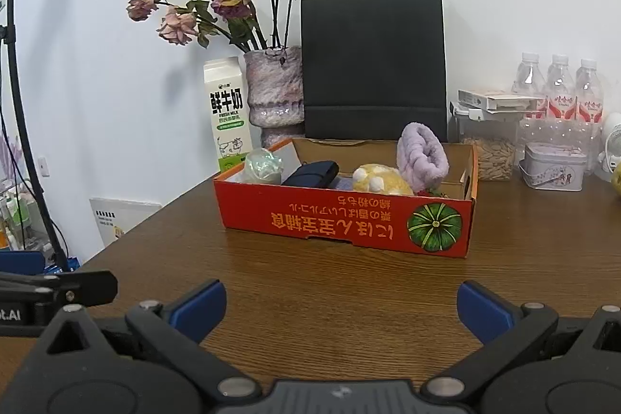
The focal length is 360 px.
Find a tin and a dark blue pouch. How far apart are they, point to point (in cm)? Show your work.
Tin: pixel (552, 168), depth: about 50.9 cm
Dark blue pouch: pixel (313, 174), depth: about 50.6 cm
Gap across the image: about 38.6 cm
Depth gap = 50.9 - 50.6 = 0.3 cm
Distance = sqrt(gap across the image^2 + depth gap^2) = sqrt(38.6^2 + 0.3^2) = 38.6 cm
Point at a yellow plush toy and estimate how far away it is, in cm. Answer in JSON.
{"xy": [380, 180], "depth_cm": 42.2}
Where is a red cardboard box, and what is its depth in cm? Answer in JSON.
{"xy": [342, 225], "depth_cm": 40.4}
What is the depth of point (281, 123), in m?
0.63
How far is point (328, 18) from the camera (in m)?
0.55
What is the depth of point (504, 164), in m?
0.56
